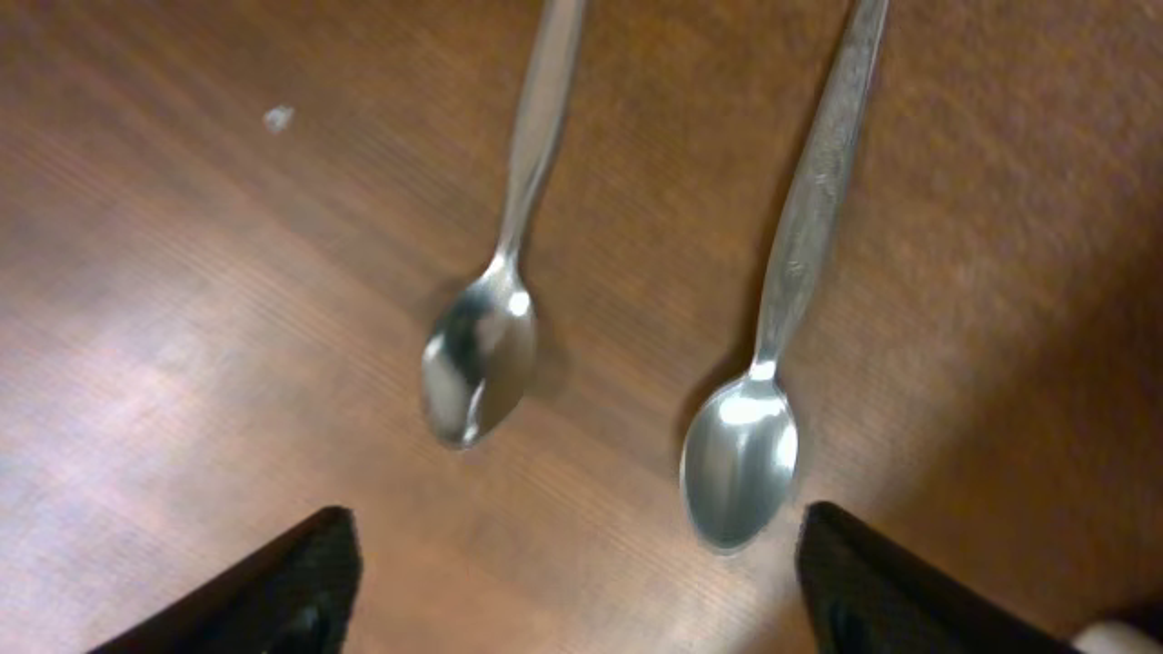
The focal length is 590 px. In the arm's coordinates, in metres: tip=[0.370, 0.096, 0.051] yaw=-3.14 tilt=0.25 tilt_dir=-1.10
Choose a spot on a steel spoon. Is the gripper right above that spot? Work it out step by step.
Steel spoon: pixel (740, 447)
Where the gripper would land: (606, 407)
Gap right in the image ≈ 0.035 m
Gap up in the image ≈ -0.007 m
Image right, in the arm's axes = (cos(yaw), sin(yaw)) = (cos(-3.14), sin(-3.14)) = (-1.000, -0.002)
Image up, in the arm's axes = (-sin(yaw), cos(yaw)) = (0.002, -1.000)
Move = gap right × image right + gap up × image up = 0.035 × (-1.000, -0.002) + (-0.007) × (0.002, -1.000) = (-0.035, 0.007) m
Target = tip + move = (0.370, 0.096) + (-0.035, 0.007) = (0.335, 0.103) m
Distance to move = √((-0.035)² + 0.007²) = 0.036 m
Lined up (within 0.02 m)? 0.036 ≥ 0.02, so no
